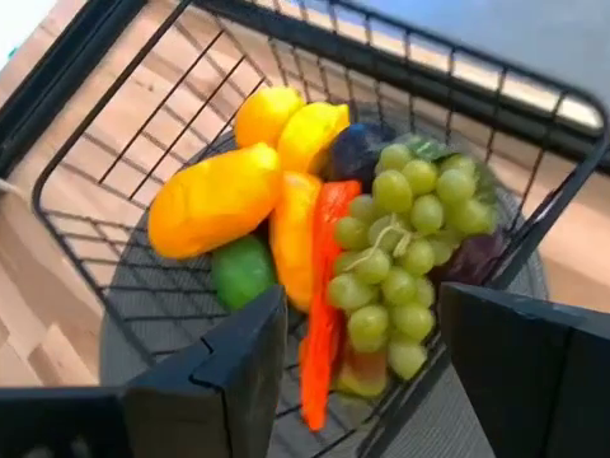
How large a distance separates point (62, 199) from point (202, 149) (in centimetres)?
19.0

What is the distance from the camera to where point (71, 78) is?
53.9 centimetres

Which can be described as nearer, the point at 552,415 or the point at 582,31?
the point at 552,415

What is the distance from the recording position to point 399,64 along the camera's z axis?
0.36 metres

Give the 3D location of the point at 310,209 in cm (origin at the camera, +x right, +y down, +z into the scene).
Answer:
(0.4, -1.3, 28.3)

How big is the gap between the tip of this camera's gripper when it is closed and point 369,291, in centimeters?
10.6

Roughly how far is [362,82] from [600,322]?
1.132 feet

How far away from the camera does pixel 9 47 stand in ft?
2.12

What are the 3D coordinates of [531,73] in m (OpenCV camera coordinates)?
(0.106, -0.073, 0.187)

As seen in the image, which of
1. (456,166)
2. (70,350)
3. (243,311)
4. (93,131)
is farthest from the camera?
(93,131)

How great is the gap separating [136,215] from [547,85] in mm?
381

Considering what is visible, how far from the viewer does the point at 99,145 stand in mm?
491

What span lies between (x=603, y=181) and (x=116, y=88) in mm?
353

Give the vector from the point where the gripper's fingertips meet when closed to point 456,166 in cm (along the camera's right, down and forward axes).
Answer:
(6.4, -5.2, 10.7)

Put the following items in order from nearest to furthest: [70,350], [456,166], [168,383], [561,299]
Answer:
1. [168,383]
2. [456,166]
3. [561,299]
4. [70,350]

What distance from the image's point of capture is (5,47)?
0.65m

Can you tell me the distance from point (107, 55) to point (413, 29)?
0.46 meters

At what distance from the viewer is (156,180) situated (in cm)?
43.6

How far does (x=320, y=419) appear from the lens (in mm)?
220

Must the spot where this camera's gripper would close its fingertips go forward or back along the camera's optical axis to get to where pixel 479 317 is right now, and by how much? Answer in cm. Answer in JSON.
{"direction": "back", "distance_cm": 2.5}

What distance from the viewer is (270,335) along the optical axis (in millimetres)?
83

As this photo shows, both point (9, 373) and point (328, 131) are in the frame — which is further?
point (9, 373)

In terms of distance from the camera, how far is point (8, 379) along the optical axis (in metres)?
0.42

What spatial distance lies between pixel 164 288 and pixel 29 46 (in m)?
0.48

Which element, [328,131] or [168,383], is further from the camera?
[328,131]

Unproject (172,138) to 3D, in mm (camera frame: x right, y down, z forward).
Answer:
(-142, -98, 452)

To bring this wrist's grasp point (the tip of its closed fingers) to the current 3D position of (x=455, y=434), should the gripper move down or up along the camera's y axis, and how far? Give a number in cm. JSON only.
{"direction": "down", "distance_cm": 11.1}
